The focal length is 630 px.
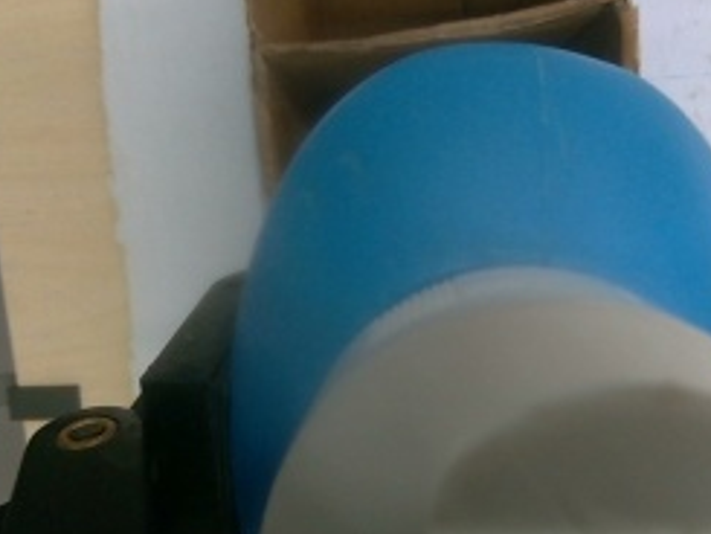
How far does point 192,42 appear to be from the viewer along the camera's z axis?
1.123 feet

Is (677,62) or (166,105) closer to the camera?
(677,62)

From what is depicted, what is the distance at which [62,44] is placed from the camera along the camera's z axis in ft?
1.183

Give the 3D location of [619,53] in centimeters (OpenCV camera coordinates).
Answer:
(6.7, -5.4, 15.6)

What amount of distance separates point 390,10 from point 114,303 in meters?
0.226

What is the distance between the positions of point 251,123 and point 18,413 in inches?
8.93

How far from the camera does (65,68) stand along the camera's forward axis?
0.362 metres

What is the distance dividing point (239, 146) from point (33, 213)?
13.3 centimetres

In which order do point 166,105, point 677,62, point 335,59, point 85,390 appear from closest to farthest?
point 335,59
point 677,62
point 166,105
point 85,390

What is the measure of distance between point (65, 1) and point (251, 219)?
16.1 cm

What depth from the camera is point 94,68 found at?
14.15 inches

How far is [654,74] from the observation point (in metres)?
0.309

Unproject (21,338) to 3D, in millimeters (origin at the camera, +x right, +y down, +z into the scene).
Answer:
(-199, 43, 386)

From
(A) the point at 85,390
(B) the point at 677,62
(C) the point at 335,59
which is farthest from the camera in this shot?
(A) the point at 85,390

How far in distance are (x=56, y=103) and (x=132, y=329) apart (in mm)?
136

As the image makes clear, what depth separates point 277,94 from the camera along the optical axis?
0.570 ft

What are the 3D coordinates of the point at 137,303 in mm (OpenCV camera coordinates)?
(-121, 20, 359)

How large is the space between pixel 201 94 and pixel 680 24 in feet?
0.820

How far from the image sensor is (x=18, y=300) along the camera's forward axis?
1.256 feet

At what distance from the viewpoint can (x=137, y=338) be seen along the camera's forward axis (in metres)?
0.363

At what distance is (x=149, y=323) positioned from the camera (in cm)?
36.0

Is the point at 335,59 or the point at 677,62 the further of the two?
the point at 677,62
